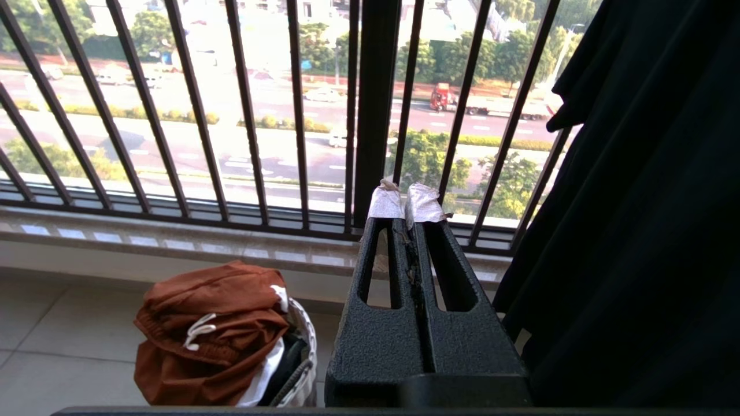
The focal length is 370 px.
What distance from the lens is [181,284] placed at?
773mm

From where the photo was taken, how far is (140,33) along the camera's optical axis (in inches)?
31.41

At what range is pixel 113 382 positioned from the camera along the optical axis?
3.594ft

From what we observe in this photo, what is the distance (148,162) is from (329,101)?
22.92 inches

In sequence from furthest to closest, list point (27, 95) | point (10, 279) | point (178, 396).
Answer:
1. point (10, 279)
2. point (27, 95)
3. point (178, 396)

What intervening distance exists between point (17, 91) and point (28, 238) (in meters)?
0.49

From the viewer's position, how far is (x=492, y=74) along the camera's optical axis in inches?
32.43

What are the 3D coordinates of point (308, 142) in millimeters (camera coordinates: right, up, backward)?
(-171, 182, -987)

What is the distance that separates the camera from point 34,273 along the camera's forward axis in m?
1.32

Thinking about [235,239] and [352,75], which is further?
[235,239]

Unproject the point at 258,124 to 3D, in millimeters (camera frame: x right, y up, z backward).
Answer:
(-294, 222, -951)

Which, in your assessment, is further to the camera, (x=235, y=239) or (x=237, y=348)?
(x=235, y=239)

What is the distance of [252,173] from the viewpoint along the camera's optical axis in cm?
106.8

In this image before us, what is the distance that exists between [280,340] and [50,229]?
0.94 metres

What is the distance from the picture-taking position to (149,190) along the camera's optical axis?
1.16m

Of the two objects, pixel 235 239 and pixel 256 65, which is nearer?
pixel 256 65

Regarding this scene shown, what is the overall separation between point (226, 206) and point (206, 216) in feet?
0.24

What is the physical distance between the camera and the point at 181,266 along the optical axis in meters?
1.24

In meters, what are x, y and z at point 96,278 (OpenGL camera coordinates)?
(-0.979, -0.236, -1.309)

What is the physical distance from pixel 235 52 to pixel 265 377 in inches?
26.52

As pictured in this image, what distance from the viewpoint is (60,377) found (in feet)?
3.60

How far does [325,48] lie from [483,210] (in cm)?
63.3

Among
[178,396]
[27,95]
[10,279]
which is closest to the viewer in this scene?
[178,396]
